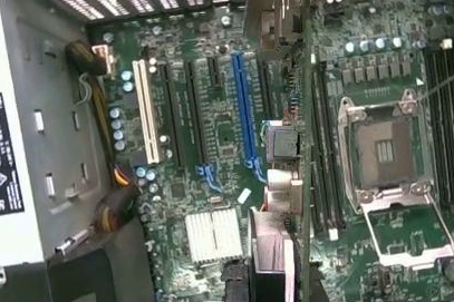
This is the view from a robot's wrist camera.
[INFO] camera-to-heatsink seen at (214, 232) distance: 37.8 centimeters
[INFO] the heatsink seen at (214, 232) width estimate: 4.4 centimeters
